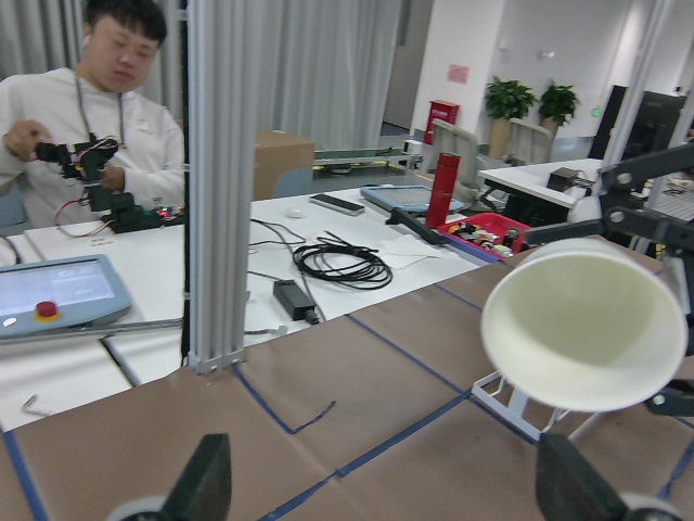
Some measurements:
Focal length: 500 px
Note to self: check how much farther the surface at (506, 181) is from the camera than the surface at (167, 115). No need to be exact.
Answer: 62 centimetres.
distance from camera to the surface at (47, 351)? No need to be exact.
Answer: 74 centimetres.
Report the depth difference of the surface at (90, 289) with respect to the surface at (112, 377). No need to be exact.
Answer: 14 centimetres.
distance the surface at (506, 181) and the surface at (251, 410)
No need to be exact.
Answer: 189 centimetres.
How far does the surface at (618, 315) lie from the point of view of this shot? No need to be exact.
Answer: 30 centimetres.
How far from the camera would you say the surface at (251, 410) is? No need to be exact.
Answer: 59 centimetres.
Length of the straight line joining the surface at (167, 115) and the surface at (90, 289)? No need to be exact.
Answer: 91 centimetres.
